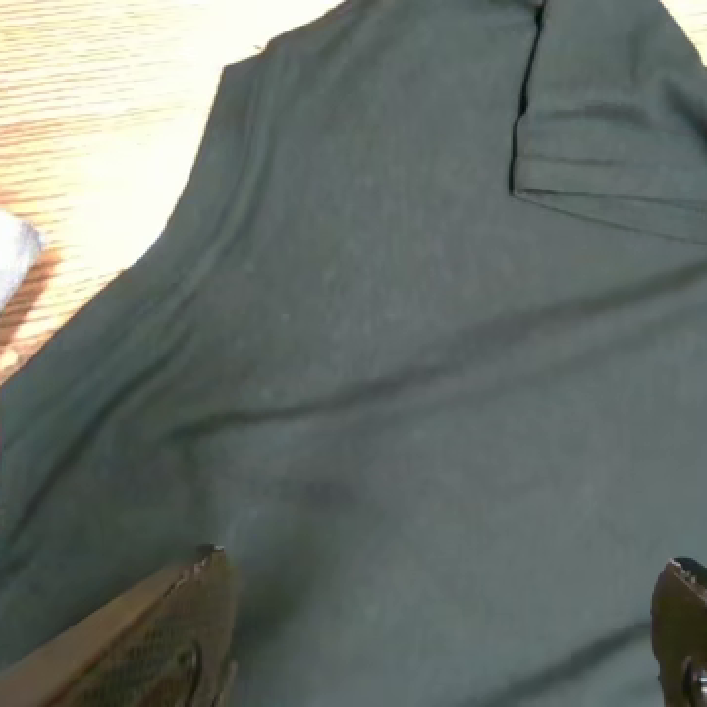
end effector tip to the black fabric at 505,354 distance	21.9 centimetres
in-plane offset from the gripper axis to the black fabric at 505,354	2.8 centimetres to the right, 6.4 centimetres down
